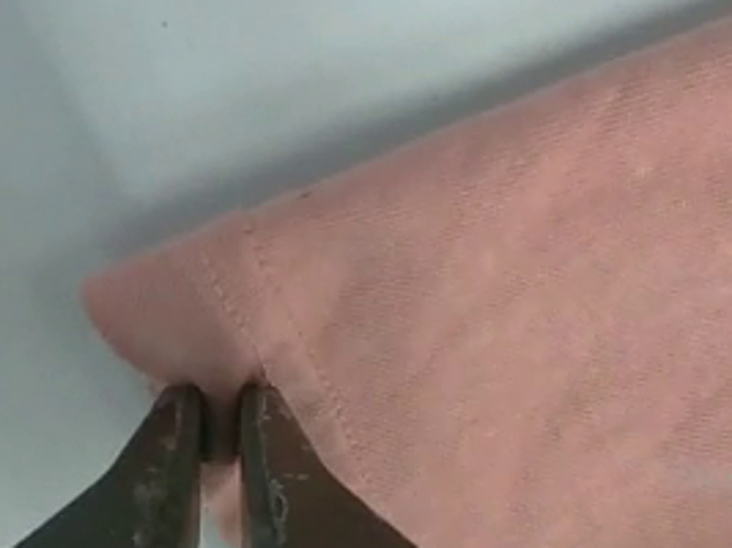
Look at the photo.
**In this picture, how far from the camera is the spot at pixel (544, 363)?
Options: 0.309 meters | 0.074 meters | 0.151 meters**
0.151 meters

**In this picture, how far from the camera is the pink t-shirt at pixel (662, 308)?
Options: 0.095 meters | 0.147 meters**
0.147 meters

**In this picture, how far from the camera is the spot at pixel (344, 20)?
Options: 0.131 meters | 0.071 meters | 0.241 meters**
0.131 meters

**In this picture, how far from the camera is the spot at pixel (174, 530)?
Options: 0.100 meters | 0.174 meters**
0.100 meters

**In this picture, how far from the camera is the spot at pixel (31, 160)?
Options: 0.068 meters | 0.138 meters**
0.138 meters

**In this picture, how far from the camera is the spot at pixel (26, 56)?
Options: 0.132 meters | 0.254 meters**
0.132 meters

